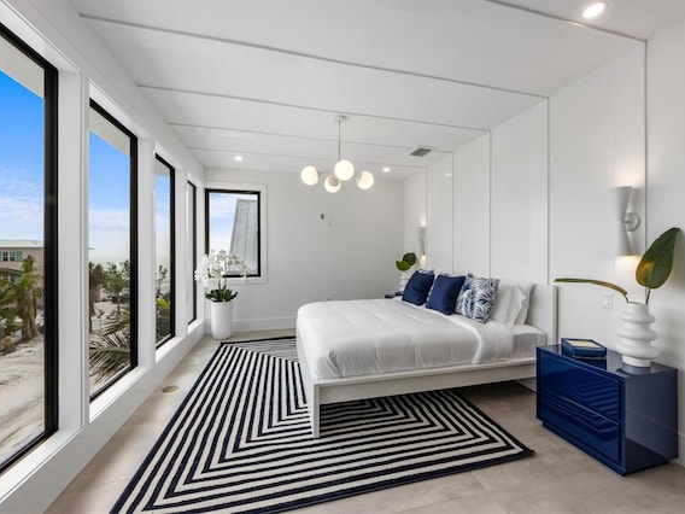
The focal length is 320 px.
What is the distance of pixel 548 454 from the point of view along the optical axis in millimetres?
2018

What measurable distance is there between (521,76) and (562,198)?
108 cm

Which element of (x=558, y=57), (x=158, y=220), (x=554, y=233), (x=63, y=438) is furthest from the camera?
(x=158, y=220)

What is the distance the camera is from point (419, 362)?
2507 mm

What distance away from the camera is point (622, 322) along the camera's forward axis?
1.99m

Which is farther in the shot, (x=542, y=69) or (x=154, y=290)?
(x=154, y=290)

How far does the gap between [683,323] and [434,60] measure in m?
2.37

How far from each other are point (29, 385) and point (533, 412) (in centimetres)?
338

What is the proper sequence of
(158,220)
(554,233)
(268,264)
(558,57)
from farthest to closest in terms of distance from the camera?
1. (268,264)
2. (158,220)
3. (554,233)
4. (558,57)

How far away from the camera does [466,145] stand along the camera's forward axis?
4090 millimetres

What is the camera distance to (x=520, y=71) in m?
2.42

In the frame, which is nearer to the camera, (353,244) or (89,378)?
(89,378)

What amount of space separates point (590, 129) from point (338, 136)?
97.8 inches

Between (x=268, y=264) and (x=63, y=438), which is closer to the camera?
(x=63, y=438)

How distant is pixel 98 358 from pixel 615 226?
152 inches

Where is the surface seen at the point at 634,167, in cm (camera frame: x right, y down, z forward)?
(207, -63, 217)

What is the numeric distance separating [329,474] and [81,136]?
243 cm

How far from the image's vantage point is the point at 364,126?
3510mm

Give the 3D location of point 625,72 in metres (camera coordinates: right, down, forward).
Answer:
(2.04, -1.32, 2.21)

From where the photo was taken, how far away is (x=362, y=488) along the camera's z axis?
1.76 meters

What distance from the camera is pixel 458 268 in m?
4.27

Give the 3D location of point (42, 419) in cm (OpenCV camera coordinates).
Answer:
(-166, 90, 185)

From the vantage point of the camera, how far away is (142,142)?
303cm
